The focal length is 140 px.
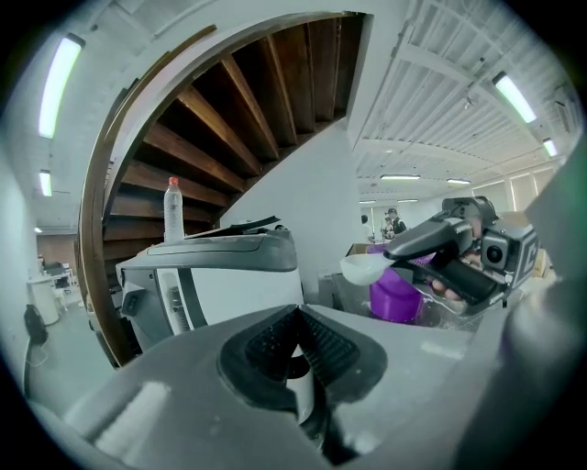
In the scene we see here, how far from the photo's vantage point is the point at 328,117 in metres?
1.292

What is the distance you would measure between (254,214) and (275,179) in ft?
1.532

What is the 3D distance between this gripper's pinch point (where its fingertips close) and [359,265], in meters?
0.064

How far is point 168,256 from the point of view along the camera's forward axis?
28.2 centimetres

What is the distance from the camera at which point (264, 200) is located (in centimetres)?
153.0

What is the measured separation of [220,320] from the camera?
28.2 centimetres

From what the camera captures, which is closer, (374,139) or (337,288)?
(337,288)

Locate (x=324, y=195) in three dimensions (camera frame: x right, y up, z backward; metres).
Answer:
(0.323, 0.468, -1.504)

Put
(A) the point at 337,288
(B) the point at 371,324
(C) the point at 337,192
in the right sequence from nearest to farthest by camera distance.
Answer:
(B) the point at 371,324 → (A) the point at 337,288 → (C) the point at 337,192

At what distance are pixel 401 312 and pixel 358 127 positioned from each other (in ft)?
6.608

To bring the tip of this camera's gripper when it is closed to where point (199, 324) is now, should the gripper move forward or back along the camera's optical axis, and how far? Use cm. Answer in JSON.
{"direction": "forward", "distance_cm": 15.7}

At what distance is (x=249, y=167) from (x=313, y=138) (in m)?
0.843

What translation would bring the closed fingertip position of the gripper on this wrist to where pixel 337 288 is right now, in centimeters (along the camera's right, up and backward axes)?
(14.7, -14.1, -37.9)

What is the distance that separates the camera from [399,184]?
3420mm

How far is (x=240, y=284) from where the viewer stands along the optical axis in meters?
0.297

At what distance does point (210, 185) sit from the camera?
120.2cm

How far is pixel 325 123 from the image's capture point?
1.359m

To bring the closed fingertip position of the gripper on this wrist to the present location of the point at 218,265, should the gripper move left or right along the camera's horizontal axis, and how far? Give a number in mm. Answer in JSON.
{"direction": "left", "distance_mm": 182}

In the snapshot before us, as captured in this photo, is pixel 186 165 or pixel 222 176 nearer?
pixel 186 165

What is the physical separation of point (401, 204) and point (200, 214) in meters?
5.533

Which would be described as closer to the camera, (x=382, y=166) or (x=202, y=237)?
(x=202, y=237)

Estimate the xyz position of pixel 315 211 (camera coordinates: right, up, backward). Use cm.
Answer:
(21.8, 28.0, -152.0)

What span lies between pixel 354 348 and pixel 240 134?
1353mm

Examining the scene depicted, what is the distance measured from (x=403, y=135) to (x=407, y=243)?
287.6 centimetres

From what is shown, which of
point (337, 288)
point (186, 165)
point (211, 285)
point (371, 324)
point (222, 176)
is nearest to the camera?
point (371, 324)

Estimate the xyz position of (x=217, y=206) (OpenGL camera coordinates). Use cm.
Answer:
(-89.4, 35.3, -146.0)

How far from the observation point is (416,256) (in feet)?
0.373
